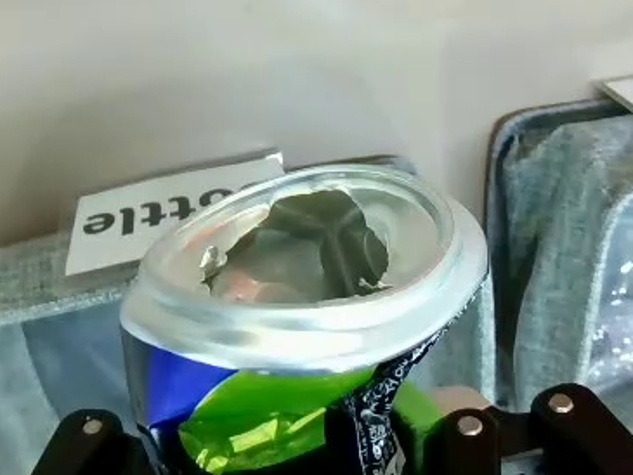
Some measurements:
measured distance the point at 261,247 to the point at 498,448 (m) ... 0.06
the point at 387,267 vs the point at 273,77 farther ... point at 273,77
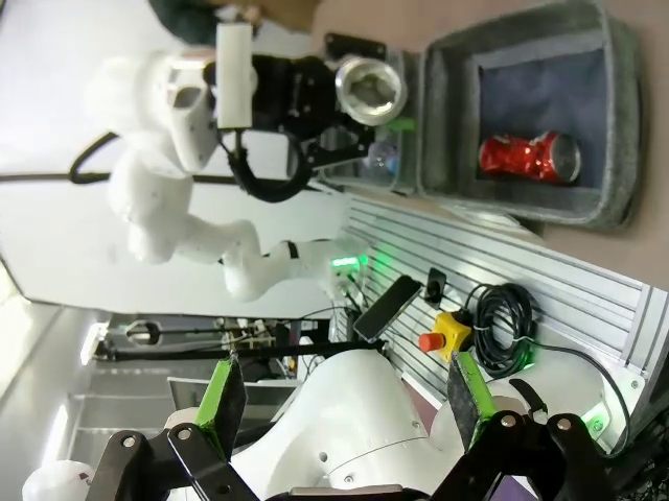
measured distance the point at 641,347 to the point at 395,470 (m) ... 0.36
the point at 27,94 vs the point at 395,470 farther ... point at 27,94
